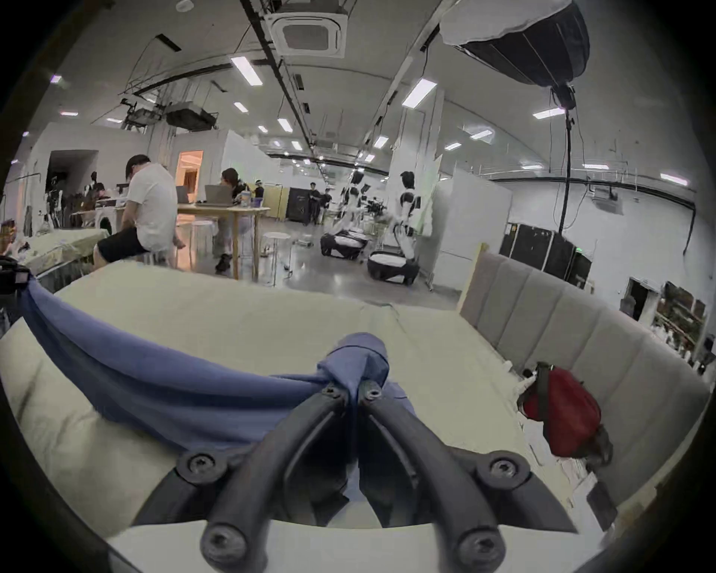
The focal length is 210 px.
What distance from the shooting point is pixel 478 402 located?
17.31 inches

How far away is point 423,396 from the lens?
451 mm

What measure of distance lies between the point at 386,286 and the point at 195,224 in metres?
2.808

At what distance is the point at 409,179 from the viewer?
100.81 inches

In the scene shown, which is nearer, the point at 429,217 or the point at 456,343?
the point at 456,343

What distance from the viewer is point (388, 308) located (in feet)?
2.966

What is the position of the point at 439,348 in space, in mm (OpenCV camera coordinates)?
(276, 210, 663)

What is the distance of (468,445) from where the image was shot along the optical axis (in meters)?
0.319

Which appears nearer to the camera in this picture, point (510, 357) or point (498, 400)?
point (498, 400)

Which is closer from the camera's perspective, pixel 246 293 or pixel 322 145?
pixel 246 293

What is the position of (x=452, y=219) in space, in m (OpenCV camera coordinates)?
(1.303, -0.929, 2.643)

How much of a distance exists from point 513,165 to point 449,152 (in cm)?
260.1

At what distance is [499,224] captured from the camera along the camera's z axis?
8.459 ft

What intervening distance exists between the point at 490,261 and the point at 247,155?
328.30 inches

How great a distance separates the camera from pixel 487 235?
2.651 metres

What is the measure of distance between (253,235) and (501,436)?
2.730m

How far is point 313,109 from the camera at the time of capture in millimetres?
5645

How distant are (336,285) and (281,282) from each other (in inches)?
25.13

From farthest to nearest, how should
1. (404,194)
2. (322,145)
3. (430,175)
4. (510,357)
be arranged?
(322,145), (430,175), (404,194), (510,357)

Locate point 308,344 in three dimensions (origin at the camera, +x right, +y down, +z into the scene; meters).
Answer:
(-0.139, 0.162, 0.569)

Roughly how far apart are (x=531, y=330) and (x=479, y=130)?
304.13 inches

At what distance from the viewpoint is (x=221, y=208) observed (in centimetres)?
140.5

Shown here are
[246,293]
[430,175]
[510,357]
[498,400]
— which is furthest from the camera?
[430,175]
